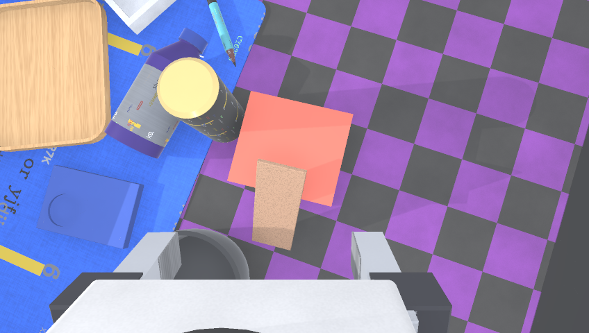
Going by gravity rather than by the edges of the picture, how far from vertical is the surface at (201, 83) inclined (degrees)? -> about 90 degrees
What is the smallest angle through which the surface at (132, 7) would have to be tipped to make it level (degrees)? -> about 0 degrees
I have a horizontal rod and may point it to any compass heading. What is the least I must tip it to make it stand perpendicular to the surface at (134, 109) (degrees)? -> about 87 degrees
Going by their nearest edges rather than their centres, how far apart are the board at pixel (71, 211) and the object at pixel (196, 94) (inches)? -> about 3.8 inches
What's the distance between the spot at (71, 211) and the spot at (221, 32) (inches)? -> about 10.9 inches
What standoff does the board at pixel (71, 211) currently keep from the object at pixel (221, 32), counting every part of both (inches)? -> about 7.0 inches
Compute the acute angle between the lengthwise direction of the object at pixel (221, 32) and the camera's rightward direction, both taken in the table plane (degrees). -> about 70 degrees
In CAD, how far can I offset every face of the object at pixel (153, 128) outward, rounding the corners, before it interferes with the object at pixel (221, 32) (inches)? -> about 0.8 inches
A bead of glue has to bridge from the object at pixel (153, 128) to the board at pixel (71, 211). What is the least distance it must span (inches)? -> about 1.5 inches
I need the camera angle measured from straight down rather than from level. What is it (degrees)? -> about 6 degrees
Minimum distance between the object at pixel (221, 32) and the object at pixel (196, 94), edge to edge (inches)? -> about 1.6 inches
